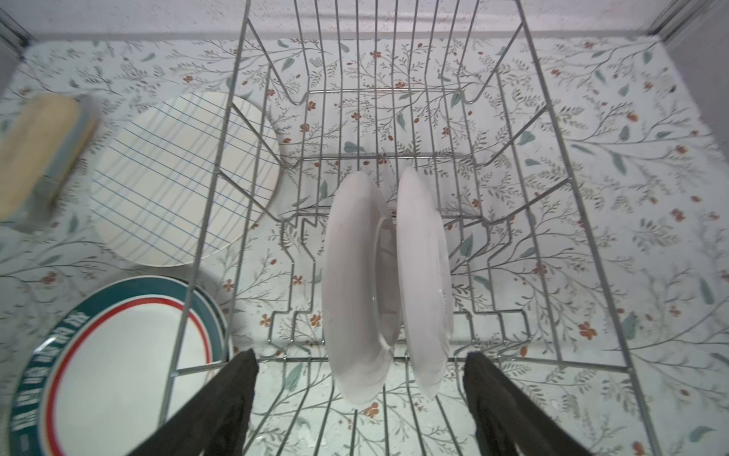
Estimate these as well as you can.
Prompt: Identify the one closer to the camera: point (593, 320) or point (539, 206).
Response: Point (593, 320)

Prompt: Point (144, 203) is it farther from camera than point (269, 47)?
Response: No

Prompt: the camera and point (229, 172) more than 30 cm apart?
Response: Yes

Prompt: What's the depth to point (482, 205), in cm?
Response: 34.2 cm

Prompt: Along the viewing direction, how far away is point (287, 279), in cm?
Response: 31.2 cm

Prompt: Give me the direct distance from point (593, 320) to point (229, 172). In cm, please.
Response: 48.9 cm

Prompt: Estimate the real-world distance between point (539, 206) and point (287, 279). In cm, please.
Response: 34.3 cm

